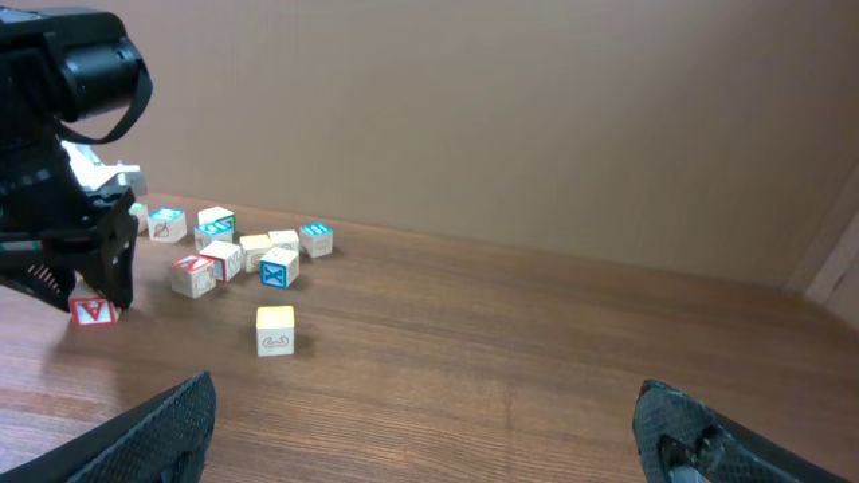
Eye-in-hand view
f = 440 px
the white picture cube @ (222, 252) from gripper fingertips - 414 mm
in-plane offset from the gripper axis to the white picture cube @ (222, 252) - Left 214 mm; down 128 mm
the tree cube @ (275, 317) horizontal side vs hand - Left
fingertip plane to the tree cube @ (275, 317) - 234 mm
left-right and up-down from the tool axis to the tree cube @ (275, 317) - Left 128 mm; down 140 mm
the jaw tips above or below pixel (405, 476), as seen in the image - Above
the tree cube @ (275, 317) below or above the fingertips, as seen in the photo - Above
